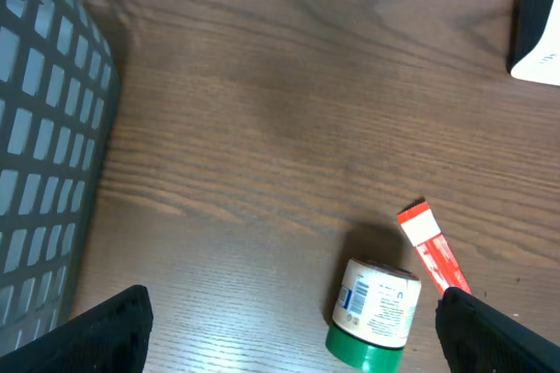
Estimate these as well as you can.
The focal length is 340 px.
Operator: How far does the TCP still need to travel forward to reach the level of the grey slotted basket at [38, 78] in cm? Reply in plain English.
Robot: That'd be 13.9 centimetres.
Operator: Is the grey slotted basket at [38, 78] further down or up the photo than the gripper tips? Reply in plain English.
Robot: In the photo, the grey slotted basket at [38, 78] appears further up.
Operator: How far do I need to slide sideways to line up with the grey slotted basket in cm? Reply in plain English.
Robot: Looks like 15.3 centimetres to the left.
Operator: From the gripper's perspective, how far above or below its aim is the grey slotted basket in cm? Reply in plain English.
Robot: Shift 4.3 centimetres up to line up.
